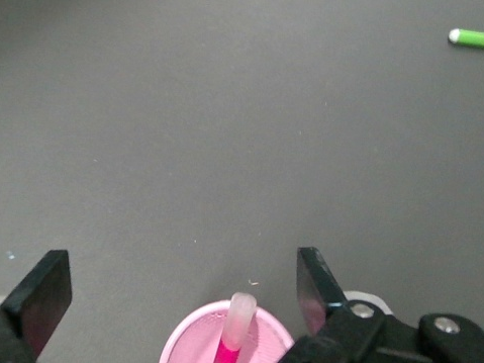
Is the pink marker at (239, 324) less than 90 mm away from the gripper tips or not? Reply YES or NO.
NO
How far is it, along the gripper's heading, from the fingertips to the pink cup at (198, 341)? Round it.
5 in
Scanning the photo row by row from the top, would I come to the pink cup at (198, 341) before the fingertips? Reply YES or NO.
NO
